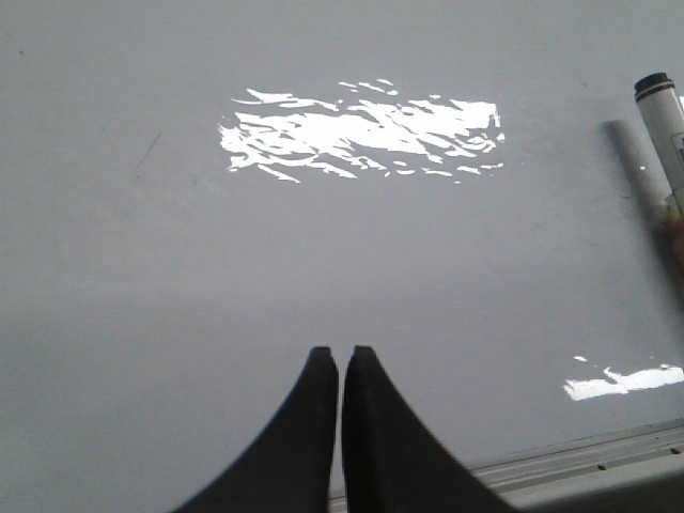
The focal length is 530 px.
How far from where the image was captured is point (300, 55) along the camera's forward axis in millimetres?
224

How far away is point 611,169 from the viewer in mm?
245

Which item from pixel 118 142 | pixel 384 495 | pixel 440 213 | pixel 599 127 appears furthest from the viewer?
pixel 599 127

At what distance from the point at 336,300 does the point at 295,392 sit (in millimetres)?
108

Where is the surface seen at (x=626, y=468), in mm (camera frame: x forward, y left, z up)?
(205, -109, -90)

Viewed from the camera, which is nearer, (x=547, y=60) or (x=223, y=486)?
(x=223, y=486)

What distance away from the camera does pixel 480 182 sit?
0.227 metres

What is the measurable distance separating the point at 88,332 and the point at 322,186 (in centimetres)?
9.8

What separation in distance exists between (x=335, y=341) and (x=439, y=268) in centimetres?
5.2

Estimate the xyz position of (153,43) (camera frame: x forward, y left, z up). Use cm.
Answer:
(21.0, 7.5, 7.6)

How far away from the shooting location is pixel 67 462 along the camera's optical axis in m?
0.165

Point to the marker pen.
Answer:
[663, 128]

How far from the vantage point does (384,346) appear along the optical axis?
0.197 metres

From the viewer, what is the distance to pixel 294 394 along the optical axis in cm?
9.0

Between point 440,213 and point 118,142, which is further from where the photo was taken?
point 440,213

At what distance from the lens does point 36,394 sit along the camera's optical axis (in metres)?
0.167

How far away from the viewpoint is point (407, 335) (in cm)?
20.1

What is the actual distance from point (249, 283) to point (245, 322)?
14mm
